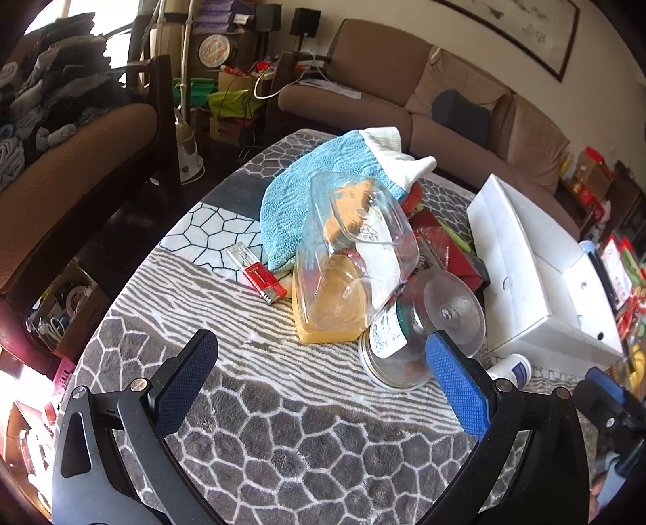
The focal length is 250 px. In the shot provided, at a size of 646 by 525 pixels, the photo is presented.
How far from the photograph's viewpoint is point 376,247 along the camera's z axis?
5.63 inches

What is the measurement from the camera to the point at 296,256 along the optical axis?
0.780ft

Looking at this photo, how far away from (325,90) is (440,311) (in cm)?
110.1

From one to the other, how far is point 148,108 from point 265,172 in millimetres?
543

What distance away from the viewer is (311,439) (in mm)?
158

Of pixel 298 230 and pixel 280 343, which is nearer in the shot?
pixel 280 343

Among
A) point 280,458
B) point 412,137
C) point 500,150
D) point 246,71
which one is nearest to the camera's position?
point 280,458

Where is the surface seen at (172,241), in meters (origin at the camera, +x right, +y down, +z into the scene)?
(-0.172, -0.023, 0.251)

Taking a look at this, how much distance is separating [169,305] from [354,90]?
1373mm

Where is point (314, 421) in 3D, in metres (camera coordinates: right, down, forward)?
(-0.006, 0.128, 0.170)

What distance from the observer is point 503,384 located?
0.062m

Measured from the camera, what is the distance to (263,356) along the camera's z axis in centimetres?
19.8

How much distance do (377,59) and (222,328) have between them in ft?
5.140

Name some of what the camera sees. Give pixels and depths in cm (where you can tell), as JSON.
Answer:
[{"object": "red lighter", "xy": [263, 279], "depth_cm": 23.8}, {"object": "blue towel", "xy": [295, 202], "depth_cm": 27.6}, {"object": "clear plastic container", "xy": [355, 250]}, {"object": "glass jar", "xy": [398, 347]}]

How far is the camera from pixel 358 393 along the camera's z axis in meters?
0.193

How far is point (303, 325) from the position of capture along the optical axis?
0.194 meters

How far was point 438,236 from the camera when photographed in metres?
0.253
